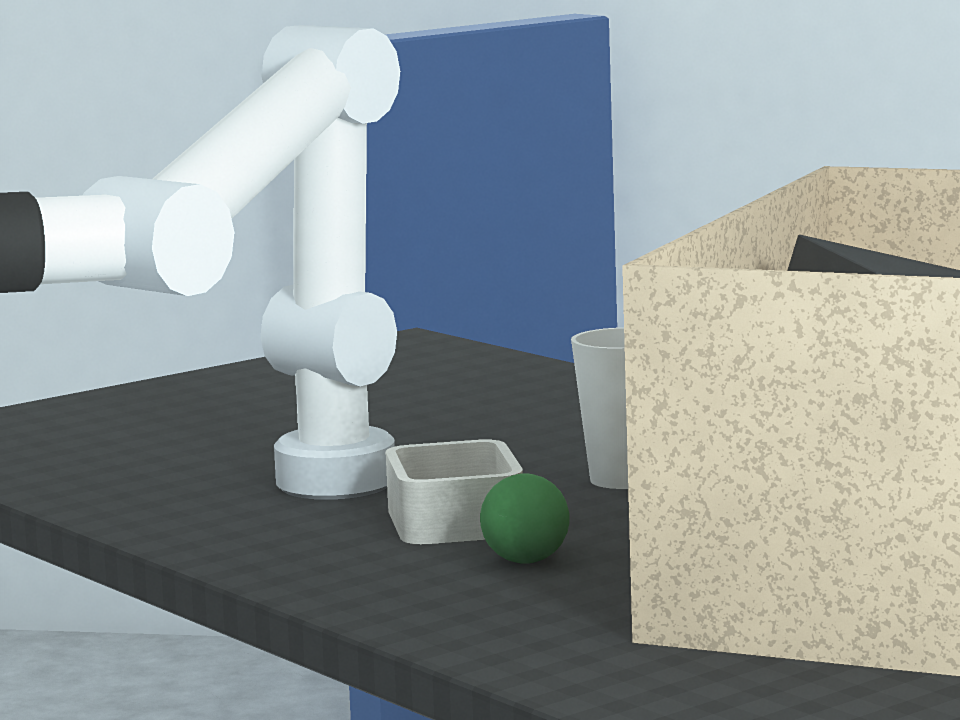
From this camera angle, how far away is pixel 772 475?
1.506 meters

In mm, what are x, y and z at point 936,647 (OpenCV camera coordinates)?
(249, 157, 1488)

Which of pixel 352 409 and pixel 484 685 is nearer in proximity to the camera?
pixel 484 685

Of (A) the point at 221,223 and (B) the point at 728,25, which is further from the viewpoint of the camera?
(B) the point at 728,25

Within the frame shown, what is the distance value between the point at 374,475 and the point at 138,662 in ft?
8.309

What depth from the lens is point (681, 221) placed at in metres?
4.162

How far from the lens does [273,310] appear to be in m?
1.905

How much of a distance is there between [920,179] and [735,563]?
408 millimetres

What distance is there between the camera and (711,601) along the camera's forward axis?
153.7 centimetres

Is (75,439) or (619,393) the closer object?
(619,393)

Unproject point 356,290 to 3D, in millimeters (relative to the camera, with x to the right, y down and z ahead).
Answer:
(-86, -48, 1891)

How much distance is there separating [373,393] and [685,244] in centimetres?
66.0

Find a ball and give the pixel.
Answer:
(524, 518)

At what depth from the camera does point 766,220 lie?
5.677ft

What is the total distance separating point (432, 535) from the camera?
5.829 ft

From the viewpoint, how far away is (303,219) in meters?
1.880

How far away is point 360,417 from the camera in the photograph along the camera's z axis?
1908 mm

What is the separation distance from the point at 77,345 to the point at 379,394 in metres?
2.278
